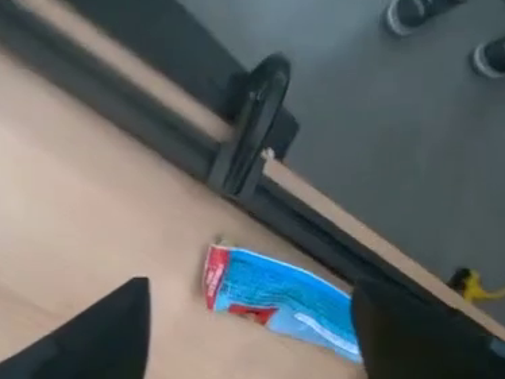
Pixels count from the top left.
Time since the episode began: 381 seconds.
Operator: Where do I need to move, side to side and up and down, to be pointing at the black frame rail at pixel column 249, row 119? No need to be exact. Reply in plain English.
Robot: 1 centimetre right and 3 centimetres up, roughly.
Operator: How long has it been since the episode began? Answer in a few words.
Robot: 381 seconds
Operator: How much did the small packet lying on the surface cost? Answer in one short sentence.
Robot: I can't tell what the packet cost from a photo.
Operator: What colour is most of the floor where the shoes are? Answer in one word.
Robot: Grey
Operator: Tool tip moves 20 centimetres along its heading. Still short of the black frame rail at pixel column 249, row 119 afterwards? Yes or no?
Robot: No.
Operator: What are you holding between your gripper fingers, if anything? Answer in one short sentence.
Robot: I don't appear to be holding anything, as my fingers are open.
